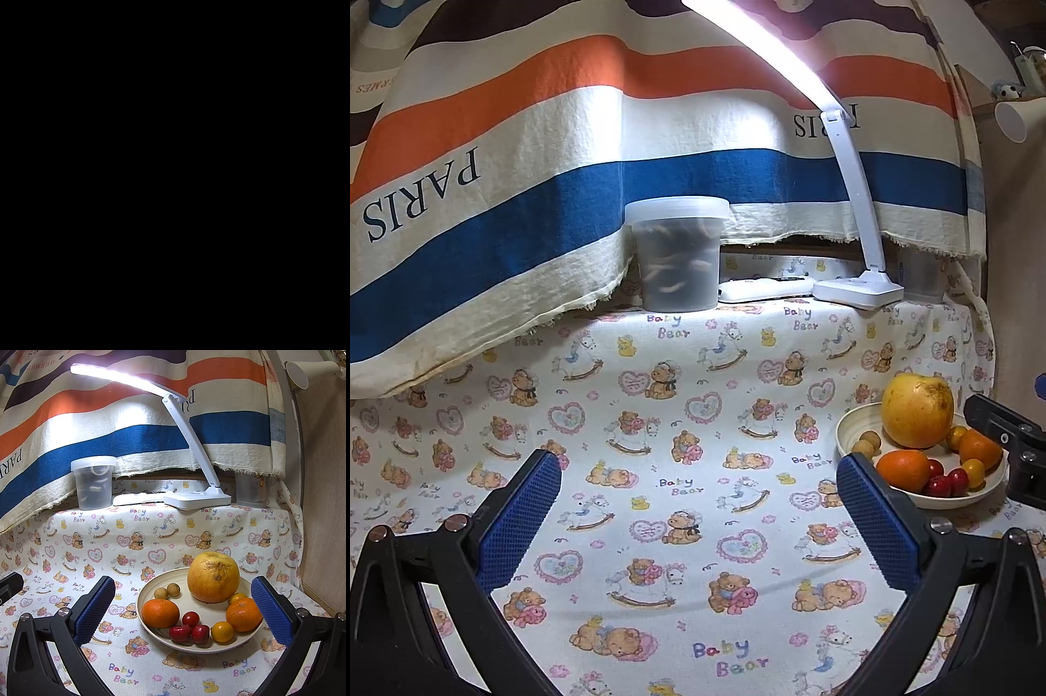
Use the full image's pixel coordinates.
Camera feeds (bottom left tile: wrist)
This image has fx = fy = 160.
1. How far does the big round grapefruit at <212, 576> lie from the point of view of this shot, in metres?
0.217 m.
2. what is distance of the spot at <142, 554> to the camera
Measure in metres.
0.312 m.
3. Depth estimate for the spot at <98, 540>, please. Measure in metres.
0.302 m.
4. What's the distance from my viewpoint to the spot at <86, 445>, in metres?
0.326 m.
5. Order the spot at <199, 660> and the spot at <208, 403> by distance to the camera: which is closest?
The spot at <199, 660>.
6. How far into the scene is the spot at <156, 548>, counting from the camera, in metres?
0.311 m.
7. The spot at <98, 540> and the big round grapefruit at <212, 576>: distance, in metres?
0.227 m.
